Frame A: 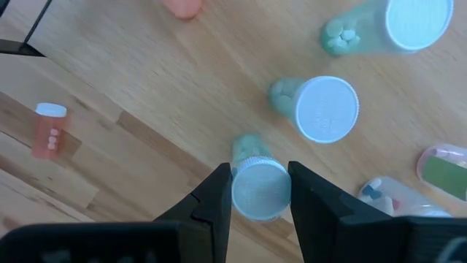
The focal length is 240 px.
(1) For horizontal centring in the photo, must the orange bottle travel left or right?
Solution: right
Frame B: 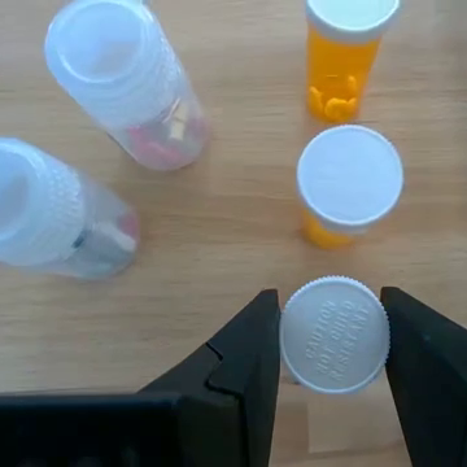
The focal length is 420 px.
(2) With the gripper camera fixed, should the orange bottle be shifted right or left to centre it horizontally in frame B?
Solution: left
